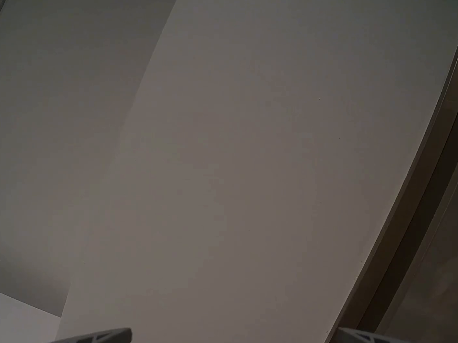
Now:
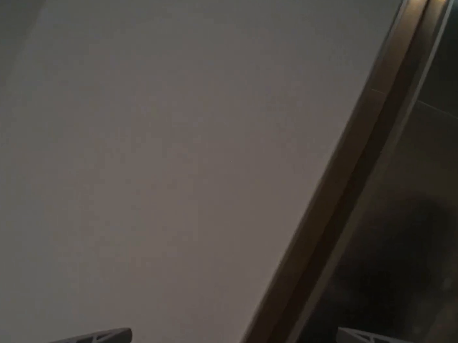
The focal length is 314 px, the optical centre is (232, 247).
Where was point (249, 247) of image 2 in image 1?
[334, 250]
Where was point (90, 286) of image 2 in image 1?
[196, 285]
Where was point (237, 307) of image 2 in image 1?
[323, 304]
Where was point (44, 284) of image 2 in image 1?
[157, 283]
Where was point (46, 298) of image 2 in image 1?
[158, 296]
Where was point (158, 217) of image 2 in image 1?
[256, 225]
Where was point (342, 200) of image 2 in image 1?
[420, 206]
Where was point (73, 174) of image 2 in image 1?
[184, 189]
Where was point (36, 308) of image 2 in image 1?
[149, 305]
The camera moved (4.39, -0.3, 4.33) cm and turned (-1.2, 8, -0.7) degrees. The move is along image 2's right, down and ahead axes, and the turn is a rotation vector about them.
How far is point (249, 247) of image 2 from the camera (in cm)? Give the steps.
Same point in image 1: (334, 250)
Lens distortion: small
Without the rotation = (334, 250) rotated by (1.2, -8, 0.7) degrees = (287, 244)
Parallax in x = 287 - 249 = 38 px
Pixels from centre = 287 - 232 = 55 px
Depth = (focal length × move right - pixels from centre × move ahead) / parallax = (314 × 4.39 - 55 × 4.33) / 38 = (1378.46 - 238.15) / 38 = 1140.31 / 38 = 30.0 cm
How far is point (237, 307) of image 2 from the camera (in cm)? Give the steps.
Same point in image 1: (323, 304)
Lens distortion: small
Without the rotation = (323, 304) rotated by (1.2, -8, 0.7) degrees = (276, 296)
Parallax in x = 276 - 237 = 39 px
Pixels from centre = 276 - 232 = 44 px
Depth = (focal length × move right - pixels from centre × move ahead) / parallax = (314 × 4.39 - 44 × 4.33) / 39 = (1378.46 - 190.52) / 39 = 1187.94 / 39 = 30.5 cm
